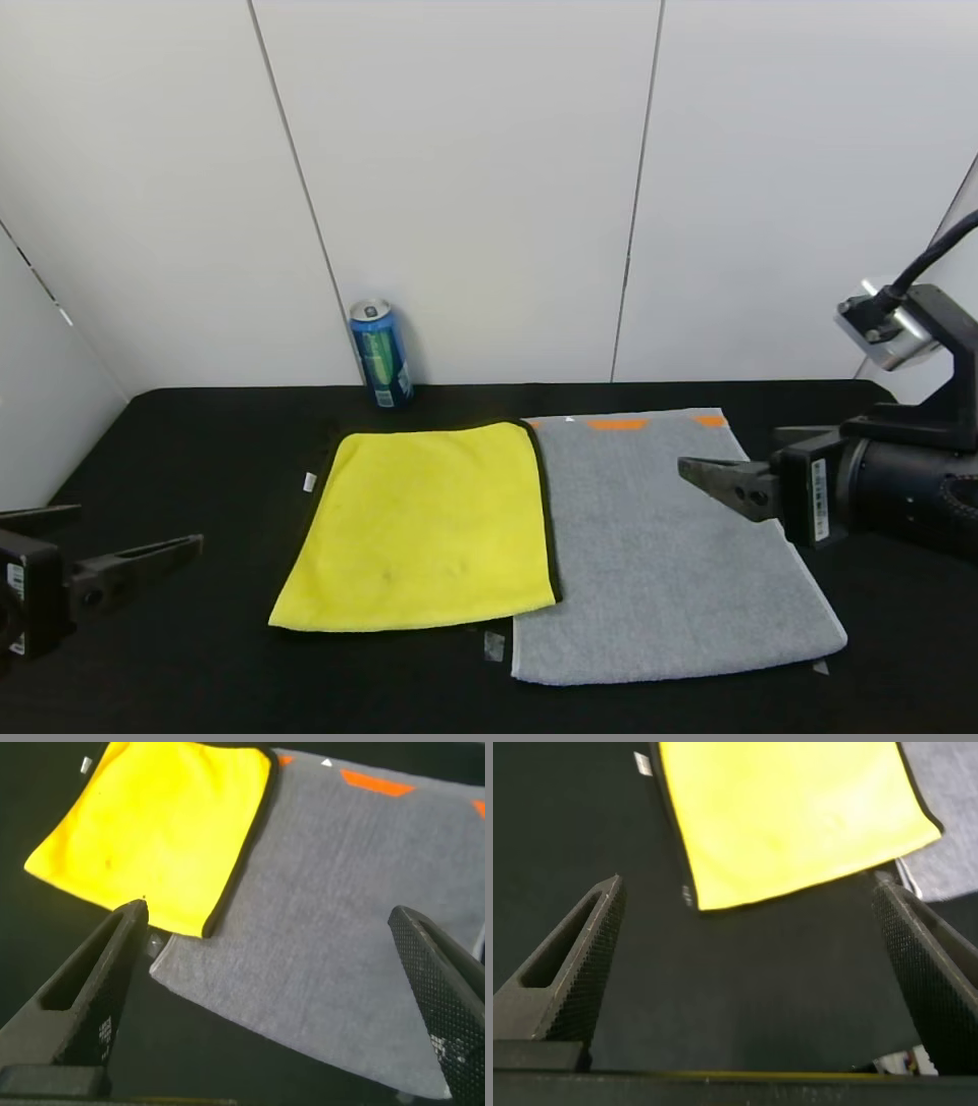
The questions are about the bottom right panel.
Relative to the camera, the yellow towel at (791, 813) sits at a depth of 39 cm.
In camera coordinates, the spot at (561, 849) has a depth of 37 cm.
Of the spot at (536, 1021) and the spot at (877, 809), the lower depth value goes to the spot at (536, 1021).
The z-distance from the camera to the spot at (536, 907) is 35 cm.
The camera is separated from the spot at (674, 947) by 36 cm.
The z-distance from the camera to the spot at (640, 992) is 35 cm.
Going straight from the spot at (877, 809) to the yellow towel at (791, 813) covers 10 cm.
